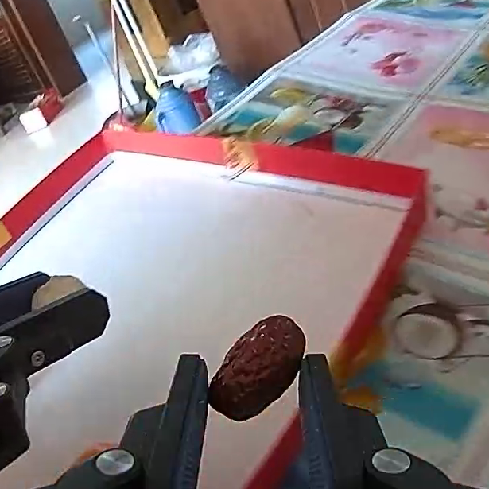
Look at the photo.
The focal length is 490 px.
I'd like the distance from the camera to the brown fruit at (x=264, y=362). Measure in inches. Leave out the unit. 4.5
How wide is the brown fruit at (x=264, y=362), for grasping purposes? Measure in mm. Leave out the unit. 17
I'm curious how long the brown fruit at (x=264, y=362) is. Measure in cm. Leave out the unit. 2.9
